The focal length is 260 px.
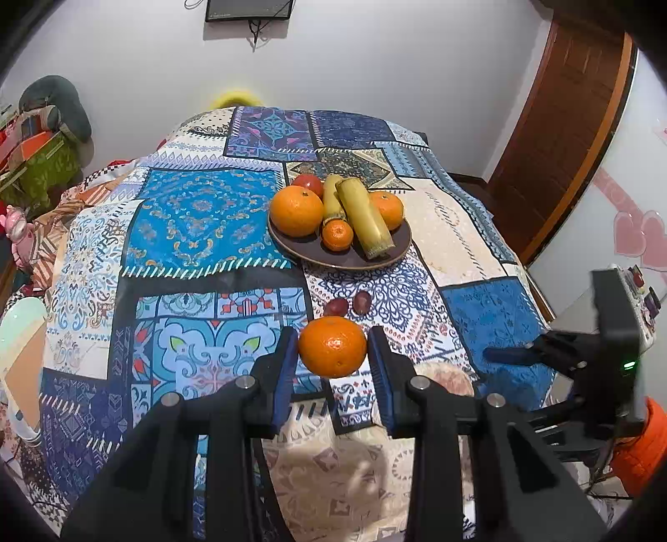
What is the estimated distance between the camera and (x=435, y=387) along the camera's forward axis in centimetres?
7.4

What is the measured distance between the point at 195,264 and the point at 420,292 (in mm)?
271

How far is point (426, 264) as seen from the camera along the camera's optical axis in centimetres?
34.5

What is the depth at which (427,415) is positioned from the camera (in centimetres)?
6.2

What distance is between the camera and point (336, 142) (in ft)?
1.847

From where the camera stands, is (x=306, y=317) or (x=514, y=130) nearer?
(x=306, y=317)

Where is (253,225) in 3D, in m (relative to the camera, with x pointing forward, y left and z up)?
(0.314, 0.105, 0.055)

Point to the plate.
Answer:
[397,249]

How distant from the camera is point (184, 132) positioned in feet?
1.375

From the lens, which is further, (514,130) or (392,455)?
(514,130)

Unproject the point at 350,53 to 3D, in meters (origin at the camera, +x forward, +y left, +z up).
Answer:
(1.002, -0.081, 1.137)

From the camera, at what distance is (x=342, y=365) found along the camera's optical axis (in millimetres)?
108

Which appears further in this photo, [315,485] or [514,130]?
[514,130]

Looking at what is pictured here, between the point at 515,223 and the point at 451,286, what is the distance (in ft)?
6.543

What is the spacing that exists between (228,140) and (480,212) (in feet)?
1.814

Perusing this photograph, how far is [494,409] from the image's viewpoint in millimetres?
59

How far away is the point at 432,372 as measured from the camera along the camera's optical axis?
8.32 inches
